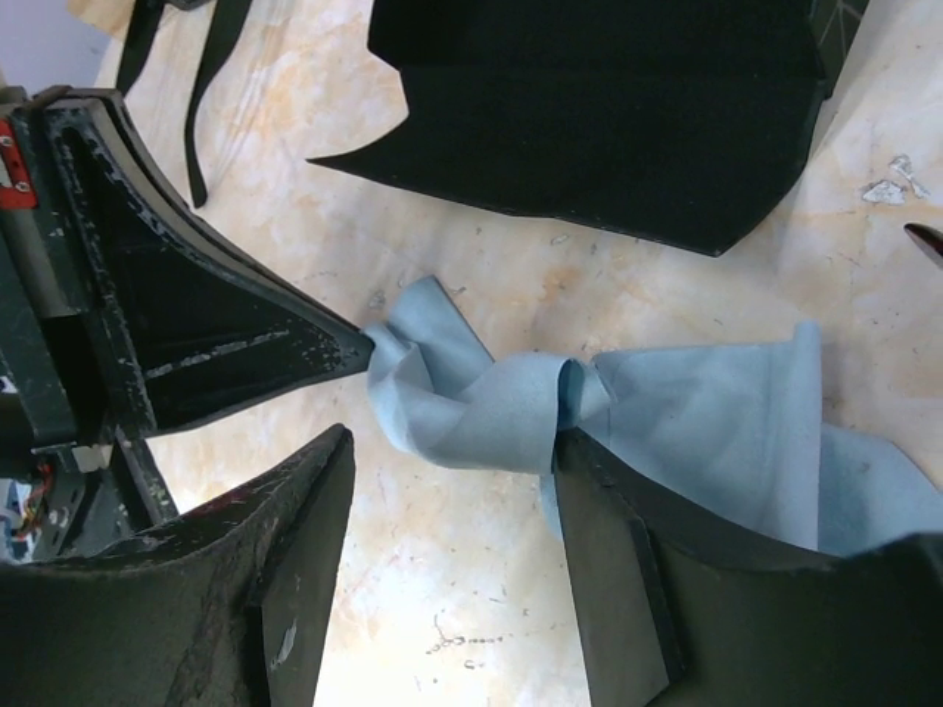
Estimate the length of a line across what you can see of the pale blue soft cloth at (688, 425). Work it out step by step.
Real span ≈ 15.0 cm
Edge pixels: (369, 387), (899, 451)
Span in pixels = sqrt((899 - 369)^2 + (451 - 387)^2) = 534 px
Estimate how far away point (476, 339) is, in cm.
19.8
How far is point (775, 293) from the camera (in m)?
0.142
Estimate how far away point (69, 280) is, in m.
0.147
